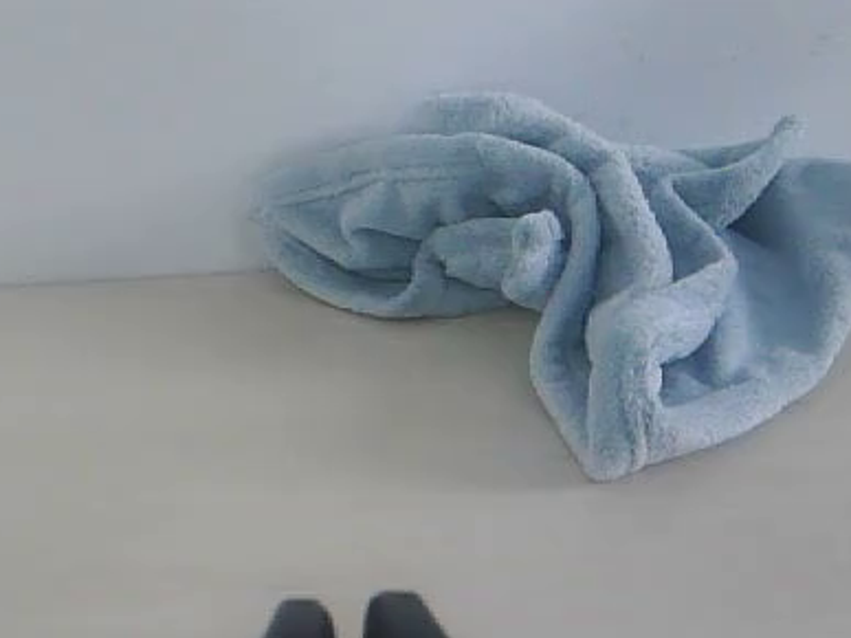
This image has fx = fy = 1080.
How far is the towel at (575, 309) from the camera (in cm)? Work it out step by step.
Actual size ≈ 14.1 cm
Endpoints: (565, 438), (591, 131)
Size in the image = √((591 - 565)² + (438 - 131)²) = 308 px
Distance = focal length · actual size / size in the image = 1080 · 14.1 / 308 = 49.4 cm
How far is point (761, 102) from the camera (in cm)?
63.7
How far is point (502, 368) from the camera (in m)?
0.55
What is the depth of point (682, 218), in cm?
50.2
